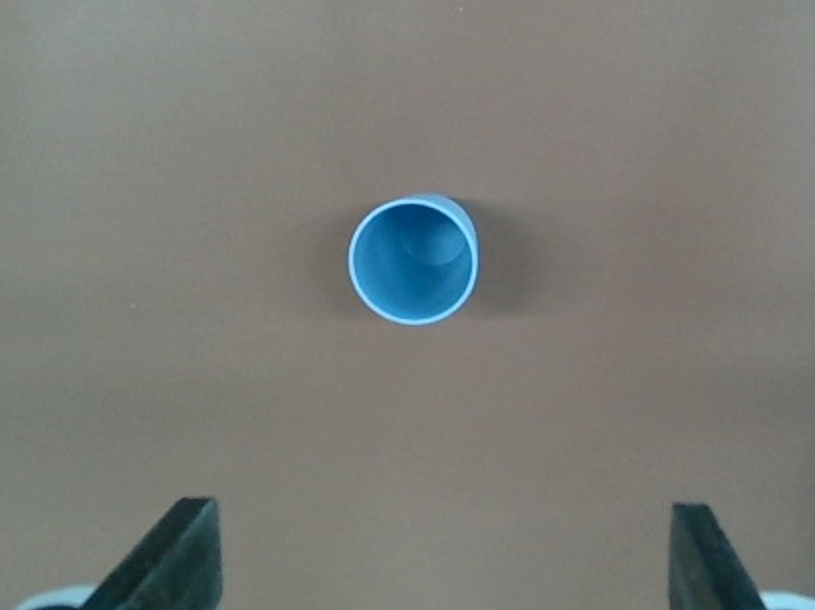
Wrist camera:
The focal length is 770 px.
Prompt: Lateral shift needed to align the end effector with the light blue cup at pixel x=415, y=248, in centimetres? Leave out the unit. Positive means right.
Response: -5.0

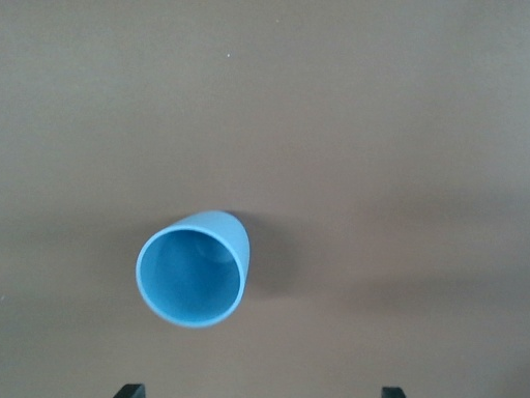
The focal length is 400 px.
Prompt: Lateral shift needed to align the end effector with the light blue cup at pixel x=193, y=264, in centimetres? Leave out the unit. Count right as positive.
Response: -8.2

